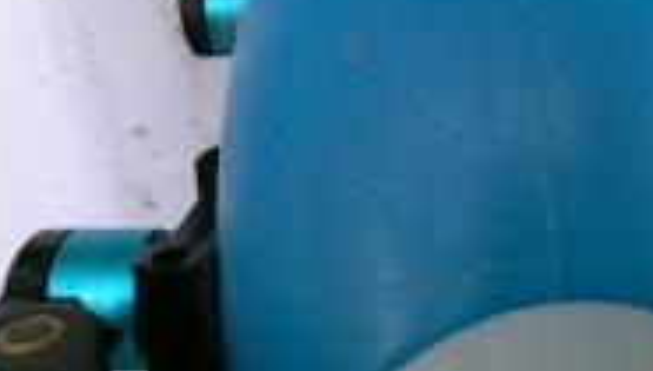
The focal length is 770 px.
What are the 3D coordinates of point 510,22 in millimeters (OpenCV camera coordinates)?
(17, -15, 71)

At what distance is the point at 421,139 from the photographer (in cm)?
7.1

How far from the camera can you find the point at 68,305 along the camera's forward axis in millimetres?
82

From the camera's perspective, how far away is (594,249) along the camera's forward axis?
0.068 m

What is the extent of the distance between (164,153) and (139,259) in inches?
10.03

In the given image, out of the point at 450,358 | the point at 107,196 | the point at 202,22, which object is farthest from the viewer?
the point at 107,196

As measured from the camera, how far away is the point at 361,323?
2.80 inches

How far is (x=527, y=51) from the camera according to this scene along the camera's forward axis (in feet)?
0.230

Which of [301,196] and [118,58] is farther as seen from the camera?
[118,58]

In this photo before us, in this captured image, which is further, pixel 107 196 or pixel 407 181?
pixel 107 196

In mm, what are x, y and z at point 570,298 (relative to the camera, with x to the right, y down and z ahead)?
(22, 10, 68)

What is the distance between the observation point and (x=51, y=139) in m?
0.337

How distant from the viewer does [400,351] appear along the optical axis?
6.9 centimetres

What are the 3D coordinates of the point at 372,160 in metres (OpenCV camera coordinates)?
(0.004, -0.002, 0.072)

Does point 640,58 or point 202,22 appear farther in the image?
point 202,22

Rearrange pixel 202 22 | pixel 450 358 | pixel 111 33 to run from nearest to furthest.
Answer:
pixel 450 358, pixel 202 22, pixel 111 33

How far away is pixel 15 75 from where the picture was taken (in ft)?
1.084

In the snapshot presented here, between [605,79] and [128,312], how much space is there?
2.19 inches

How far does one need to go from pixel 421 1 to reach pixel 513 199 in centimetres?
2.1

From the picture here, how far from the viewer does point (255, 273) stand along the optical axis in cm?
7.8

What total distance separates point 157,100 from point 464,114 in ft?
0.888
